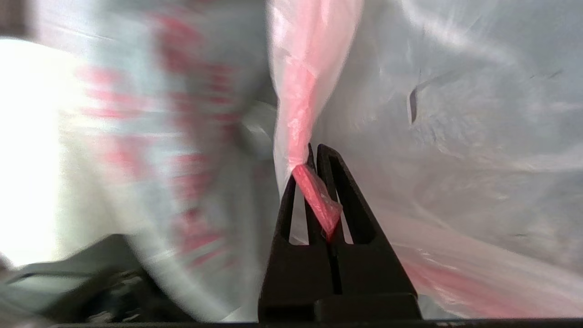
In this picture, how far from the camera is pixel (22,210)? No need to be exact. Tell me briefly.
The camera sees pixel (22,210) at a depth of 68 cm.
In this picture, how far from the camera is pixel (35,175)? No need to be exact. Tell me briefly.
The camera sees pixel (35,175) at a depth of 62 cm.
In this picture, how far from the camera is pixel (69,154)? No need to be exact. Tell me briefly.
The camera sees pixel (69,154) at a depth of 56 cm.
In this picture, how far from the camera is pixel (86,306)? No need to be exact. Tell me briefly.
The camera sees pixel (86,306) at a depth of 29 cm.
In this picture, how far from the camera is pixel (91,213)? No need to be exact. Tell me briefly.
The camera sees pixel (91,213) at a depth of 60 cm.
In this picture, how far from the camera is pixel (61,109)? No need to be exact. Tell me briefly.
The camera sees pixel (61,109) at a depth of 52 cm.
